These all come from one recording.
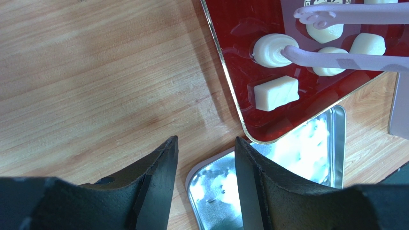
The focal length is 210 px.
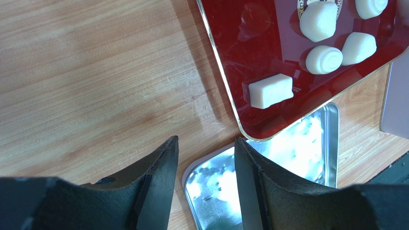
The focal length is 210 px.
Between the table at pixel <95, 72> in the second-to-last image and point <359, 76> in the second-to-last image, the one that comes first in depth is the table at pixel <95, 72> in the second-to-last image.
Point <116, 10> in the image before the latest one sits 5in from the camera.
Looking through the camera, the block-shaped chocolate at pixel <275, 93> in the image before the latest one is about 7in away.
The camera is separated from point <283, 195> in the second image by 2in.
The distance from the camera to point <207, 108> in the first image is 7in.
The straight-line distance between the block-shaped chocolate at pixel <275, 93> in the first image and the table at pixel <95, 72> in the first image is 5in.
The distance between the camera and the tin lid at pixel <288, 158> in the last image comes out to 9in.
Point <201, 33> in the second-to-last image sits 6in from the camera.
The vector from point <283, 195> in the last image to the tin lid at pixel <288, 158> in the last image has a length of 7in.
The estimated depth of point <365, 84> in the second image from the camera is 10in.
